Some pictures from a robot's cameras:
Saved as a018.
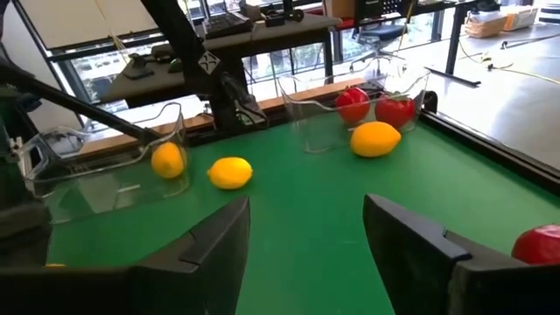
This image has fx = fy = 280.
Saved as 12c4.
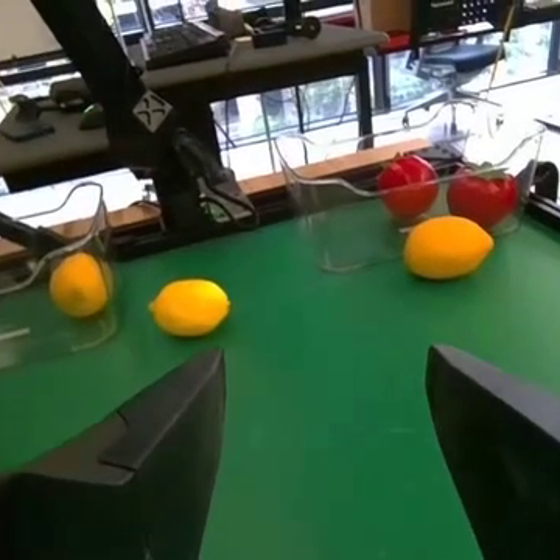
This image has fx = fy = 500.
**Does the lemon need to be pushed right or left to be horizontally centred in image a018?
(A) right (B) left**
B

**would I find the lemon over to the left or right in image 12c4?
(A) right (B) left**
A

